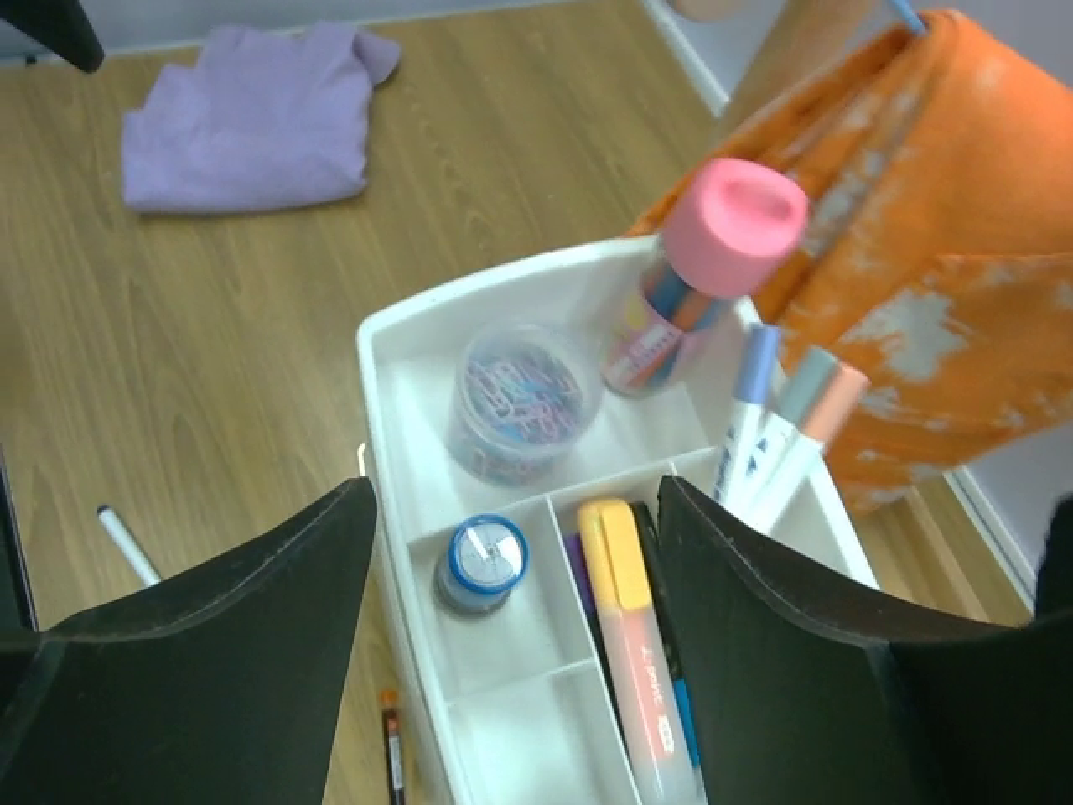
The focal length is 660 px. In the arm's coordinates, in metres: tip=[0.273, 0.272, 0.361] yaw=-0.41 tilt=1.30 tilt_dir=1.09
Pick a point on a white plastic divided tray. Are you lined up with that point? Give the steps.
White plastic divided tray: at (508, 708)
Going straight down, the gripper lands at: (470, 562)
Offset right in the image ≈ 0.024 m
Offset up in the image ≈ -0.045 m
Image right, in the arm's axes = (cos(yaw), sin(yaw)) = (cos(-0.41), sin(-0.41)) = (0.917, -0.399)
Image up, in the arm's axes = (-sin(yaw), cos(yaw)) = (0.399, 0.917)
Move = offset right * image right + offset up * image up = 0.024 * (0.917, -0.399) + (-0.045) * (0.399, 0.917) = (0.004, -0.051) m
New position = tip + move = (0.273, 0.272) + (0.004, -0.051) = (0.277, 0.221) m
Distance to move = sqrt(0.004^2 + (-0.051)^2) = 0.051 m
Lined up (within 0.02 m)? 0.051 >= 0.02, so no
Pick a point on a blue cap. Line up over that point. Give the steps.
Blue cap: at (761, 351)
Going straight down, the gripper lands at: (470, 562)
Offset right in the image ≈ 0.106 m
Offset up in the image ≈ 0.078 m
Image right, in the arm's axes = (cos(yaw), sin(yaw)) = (cos(-0.41), sin(-0.41)) = (0.917, -0.399)
Image up, in the arm's axes = (-sin(yaw), cos(yaw)) = (0.399, 0.917)
Move = offset right * image right + offset up * image up = 0.106 * (0.917, -0.399) + 0.078 * (0.399, 0.917) = (0.128, 0.029) m
New position = tip + move = (0.273, 0.272) + (0.128, 0.029) = (0.401, 0.301) m
Distance to move = sqrt(0.128^2 + 0.029^2) = 0.131 m
Lined up to begin with (within 0.02 m)? 0.131 >= 0.02, so no
